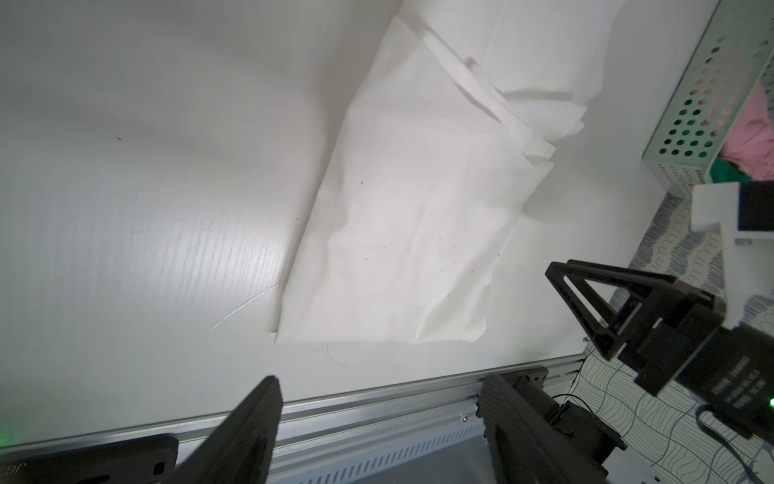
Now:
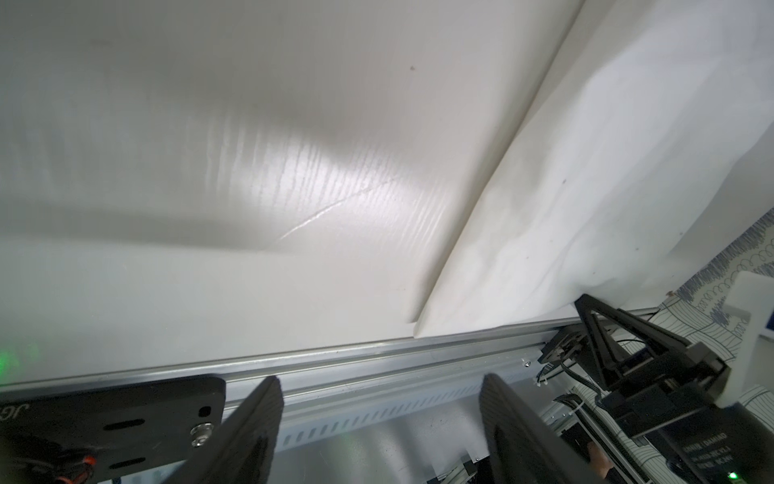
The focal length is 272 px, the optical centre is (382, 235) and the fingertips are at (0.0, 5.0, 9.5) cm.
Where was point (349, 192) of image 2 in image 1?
[268, 285]
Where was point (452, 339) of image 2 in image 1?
[384, 393]
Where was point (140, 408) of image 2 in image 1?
[108, 463]
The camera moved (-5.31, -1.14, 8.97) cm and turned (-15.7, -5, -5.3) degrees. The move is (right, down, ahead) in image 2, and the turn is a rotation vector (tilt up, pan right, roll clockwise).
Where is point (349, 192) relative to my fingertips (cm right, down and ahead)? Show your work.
In image 1: (268, 285)
Lens distortion: small
Corrected for the turn = (268, 285) rotated by (15.7, 5, 5.3) degrees = (295, 200)
Disparity in x = 295 - 349 = -54 px
Pixels from centre = 295 - 382 = -87 px
Depth = (focal length * move right - pixels from centre * move ahead) / disparity = (272 * (-5.31) - (-87) * 8.97) / (-54) = (-1444.32 - (-780.39)) / (-54) = -663.93 / (-54) = 12.3 cm
Right of the camera = (x - centre x) * depth / focal length = (349 - 382) * 12.3 / 272 = -1.5 cm
Down from the camera = (y - centre y) * depth / focal length = (192 - 235) * 12.3 / 272 = -1.9 cm
From the fingertips = (right, down, depth) - fingertips = (-1.5, -1.9, 12.3) - (0.0, 5.0, 9.5) = (-1.5, -6.9, 2.8) cm
Between the fingers? no
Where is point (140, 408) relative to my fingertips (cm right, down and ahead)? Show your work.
In image 1: (108, 463)
Lens distortion: small
Corrected for the turn = (108, 463) rotated by (15.7, 5, 5.3) degrees = (174, 328)
Disparity in y = 328 - 408 = -80 px
Pixels from centre = 328 - 235 = 93 px
Depth = (focal length * move down - pixels from centre * move ahead) / disparity = (272 * (-1.14) - 93 * 8.97) / (-80) = (-310.08 - 834.21) / (-80) = -1144.29 / (-80) = 14.3 cm
Right of the camera ≈ -12.7 cm
Down from the camera ≈ 8.6 cm
From the fingertips = (right, down, depth) - fingertips = (-12.7, 8.6, 14.3) - (0.0, 5.0, 9.5) = (-12.7, 3.6, 4.8) cm
Between the fingers? no
